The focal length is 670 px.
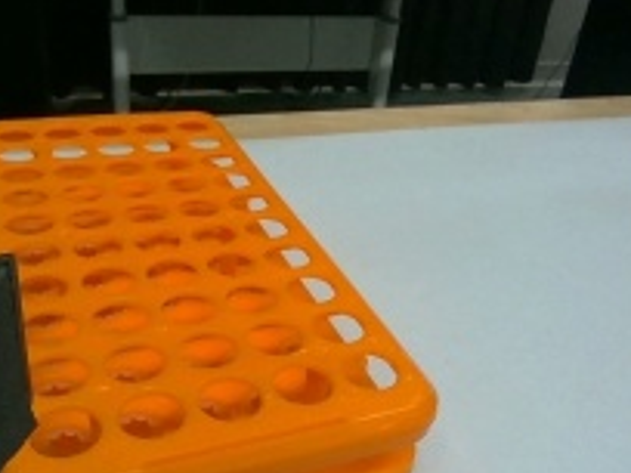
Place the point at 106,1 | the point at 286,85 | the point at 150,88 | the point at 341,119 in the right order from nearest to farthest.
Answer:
the point at 341,119
the point at 106,1
the point at 150,88
the point at 286,85

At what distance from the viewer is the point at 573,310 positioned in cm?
33.8

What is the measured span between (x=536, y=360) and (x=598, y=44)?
1.468 metres

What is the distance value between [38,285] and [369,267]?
0.174 meters

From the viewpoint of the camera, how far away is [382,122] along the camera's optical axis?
0.596 meters

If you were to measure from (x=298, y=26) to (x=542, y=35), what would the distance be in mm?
1304

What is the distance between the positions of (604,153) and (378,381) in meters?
0.374

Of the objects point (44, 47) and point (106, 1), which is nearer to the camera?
point (44, 47)

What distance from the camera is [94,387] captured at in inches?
7.34

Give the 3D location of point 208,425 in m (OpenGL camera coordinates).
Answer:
(-0.029, -0.051, -0.180)

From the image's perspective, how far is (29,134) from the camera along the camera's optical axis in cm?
33.3

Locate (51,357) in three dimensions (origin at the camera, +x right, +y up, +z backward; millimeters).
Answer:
(-79, -36, -196)

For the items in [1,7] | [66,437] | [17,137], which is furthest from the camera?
[1,7]

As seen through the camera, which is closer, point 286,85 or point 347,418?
point 347,418

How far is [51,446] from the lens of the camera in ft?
0.576

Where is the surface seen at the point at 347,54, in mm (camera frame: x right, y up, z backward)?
(92, 531, -1987)

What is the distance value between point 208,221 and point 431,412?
0.124 meters

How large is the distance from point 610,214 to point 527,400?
209 mm

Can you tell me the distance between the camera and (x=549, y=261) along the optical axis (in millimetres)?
378

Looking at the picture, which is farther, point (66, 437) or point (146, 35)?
point (146, 35)

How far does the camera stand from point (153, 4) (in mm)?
1823

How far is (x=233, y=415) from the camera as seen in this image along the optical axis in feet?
0.637

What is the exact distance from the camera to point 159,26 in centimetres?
172.6
